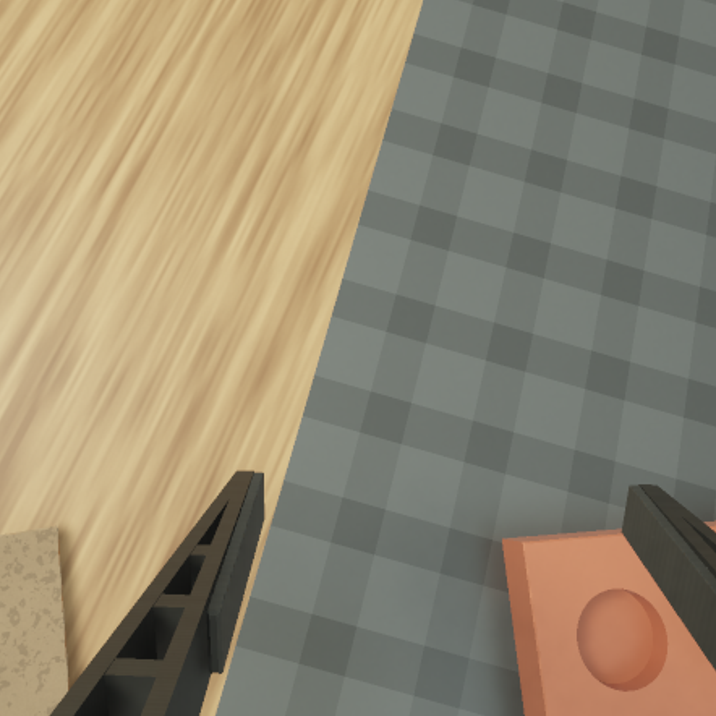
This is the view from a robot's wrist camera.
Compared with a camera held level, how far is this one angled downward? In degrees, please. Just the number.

76

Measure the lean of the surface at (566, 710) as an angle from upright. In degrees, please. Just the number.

90

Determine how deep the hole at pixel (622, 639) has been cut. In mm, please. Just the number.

7

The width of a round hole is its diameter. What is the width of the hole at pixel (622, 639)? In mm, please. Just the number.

27

